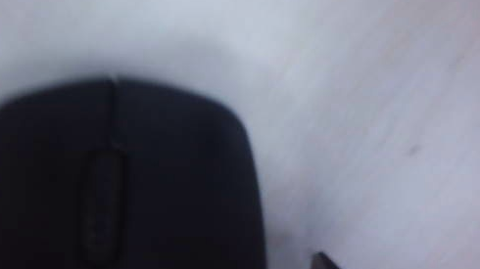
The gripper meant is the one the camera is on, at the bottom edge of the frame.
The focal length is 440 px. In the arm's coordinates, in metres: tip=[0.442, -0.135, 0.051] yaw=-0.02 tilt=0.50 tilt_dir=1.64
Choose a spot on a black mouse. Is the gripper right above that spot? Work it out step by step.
Black mouse: at (116, 198)
Where the gripper would land: (139, 259)
Error right in the picture ~ -0.005 m
Error up in the picture ~ 0.014 m
Picture right, in the arm's axes = (cos(yaw), sin(yaw)) = (cos(-0.02), sin(-0.02)) = (1.000, -0.020)
Picture up, in the arm's axes = (-sin(yaw), cos(yaw)) = (0.020, 1.000)
Move = error right * picture right + error up * picture up = -0.005 * (1.000, -0.020) + 0.014 * (0.020, 1.000) = (-0.005, 0.014) m
New position = tip + move = (0.442, -0.135) + (-0.005, 0.014) = (0.437, -0.121) m
Length of the move = sqrt((-0.005)**2 + 0.014**2) = 0.015 m
Lined up (within 0.02 m)? 0.015 < 0.02, so yes
